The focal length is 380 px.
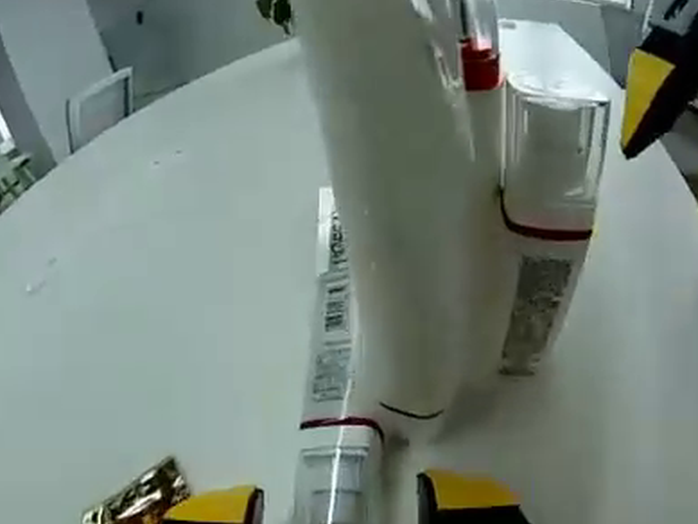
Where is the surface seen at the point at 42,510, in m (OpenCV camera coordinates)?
(-0.165, 0.129, 0.119)

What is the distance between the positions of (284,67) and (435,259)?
90.2 centimetres

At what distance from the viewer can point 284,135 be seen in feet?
1.381

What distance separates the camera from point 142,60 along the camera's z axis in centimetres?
255.2

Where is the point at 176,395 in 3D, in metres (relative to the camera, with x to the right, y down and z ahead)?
(-0.088, 0.067, 0.171)

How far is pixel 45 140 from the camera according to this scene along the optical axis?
5.894 feet

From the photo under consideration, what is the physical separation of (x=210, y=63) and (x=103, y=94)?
1866 mm

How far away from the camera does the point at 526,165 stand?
0.090m

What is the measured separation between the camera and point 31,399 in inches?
7.07

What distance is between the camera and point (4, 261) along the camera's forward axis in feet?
1.227

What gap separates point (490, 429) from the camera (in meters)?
0.135

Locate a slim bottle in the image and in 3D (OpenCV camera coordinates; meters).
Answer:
[331, 345], at (-0.007, 0.034, 0.152)

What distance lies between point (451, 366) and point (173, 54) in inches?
128.26

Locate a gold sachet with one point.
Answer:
(128, 506)

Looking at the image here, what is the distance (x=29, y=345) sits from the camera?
22.4 centimetres

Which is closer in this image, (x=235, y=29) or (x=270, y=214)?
(x=270, y=214)

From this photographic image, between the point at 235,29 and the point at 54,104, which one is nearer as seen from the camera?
the point at 54,104

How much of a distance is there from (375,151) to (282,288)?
0.174 m

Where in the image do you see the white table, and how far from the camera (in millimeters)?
(104,288), 258 millimeters

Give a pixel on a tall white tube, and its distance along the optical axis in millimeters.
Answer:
[374,144], 53 millimeters

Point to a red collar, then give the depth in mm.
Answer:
(479,67), 88 mm

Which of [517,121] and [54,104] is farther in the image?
[54,104]

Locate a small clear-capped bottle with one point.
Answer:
(540, 225)
